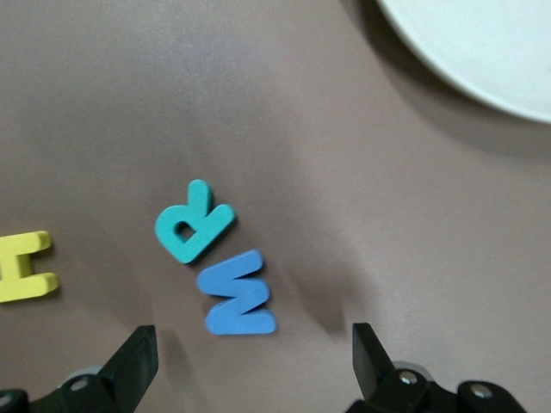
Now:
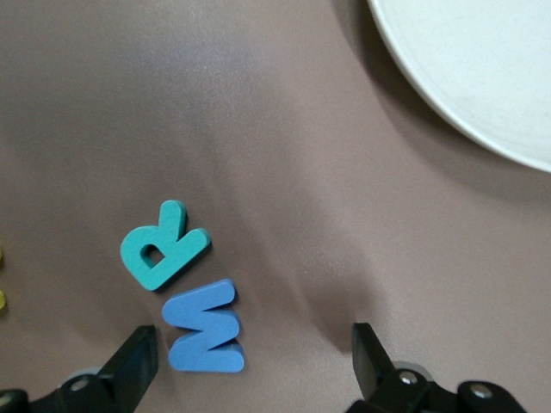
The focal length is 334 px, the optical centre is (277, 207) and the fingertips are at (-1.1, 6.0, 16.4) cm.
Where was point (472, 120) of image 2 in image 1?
[475, 81]
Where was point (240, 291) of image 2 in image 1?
[267, 259]
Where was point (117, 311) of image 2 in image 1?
[156, 285]
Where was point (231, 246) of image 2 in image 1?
[255, 218]
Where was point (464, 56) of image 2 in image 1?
[464, 20]
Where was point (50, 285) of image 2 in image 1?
[95, 265]
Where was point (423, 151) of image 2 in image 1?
[429, 117]
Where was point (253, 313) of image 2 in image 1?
[280, 279]
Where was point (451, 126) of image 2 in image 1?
[456, 90]
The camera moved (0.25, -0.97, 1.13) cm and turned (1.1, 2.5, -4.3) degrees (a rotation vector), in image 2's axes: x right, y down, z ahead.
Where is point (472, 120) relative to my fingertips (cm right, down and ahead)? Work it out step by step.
Same point in image 1: (475, 81)
Lens distortion: small
Corrected for the turn = (475, 81) rotated by (-1.1, -2.5, 4.3) degrees = (463, 105)
Shift in y = 105 − 120 = -15 px
Pixels from centre = 105 − 207 = -102 px
Depth = (focal length × move down − pixels from centre × move ahead) ÷ shift = (334 × (-0.97) − (-102) × 1.13) ÷ (-15) = (-323.98 − (-115.26)) ÷ (-15) = -208.72 ÷ (-15) = 13.9 cm
Right of the camera = (x − centre x) × depth ÷ focal length = (472 − 277) × 13.9 ÷ 334 = 8.1 cm
Down from the camera = (y − centre y) × depth ÷ focal length = (120 − 207) × 13.9 ÷ 334 = -3.6 cm
Offset = (right, down, depth) − fingertips = (8.1, -3.6, 13.9) − (-1.1, 6.0, 16.4) = (9.2, -9.6, -2.5) cm
Between the fingers? no
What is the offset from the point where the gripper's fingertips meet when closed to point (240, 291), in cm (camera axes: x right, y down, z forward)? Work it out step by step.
Same point in image 1: (267, 259)
Lens distortion: small
Corrected for the turn = (267, 259) rotated by (-1.1, -2.5, 4.3) degrees = (248, 264)
Shift in y = 264 − 291 = -27 px
Pixels from centre = 264 − 207 = 57 px
Depth = (focal length × move down − pixels from centre × move ahead) ÷ shift = (334 × (-0.97) − 57 × 1.13) ÷ (-27) = (-323.98 − 64.41) ÷ (-27) = -388.39 ÷ (-27) = 14.4 cm
Right of the camera = (x − centre x) × depth ÷ focal length = (240 − 277) × 14.4 ÷ 334 = -1.6 cm
Down from the camera = (y − centre y) × depth ÷ focal length = (291 − 207) × 14.4 ÷ 334 = 3.6 cm
Offset = (right, down, depth) − fingertips = (-1.6, 3.6, 14.4) − (-1.1, 6.0, 16.4) = (-0.5, -2.4, -2.0) cm
Between the fingers? no
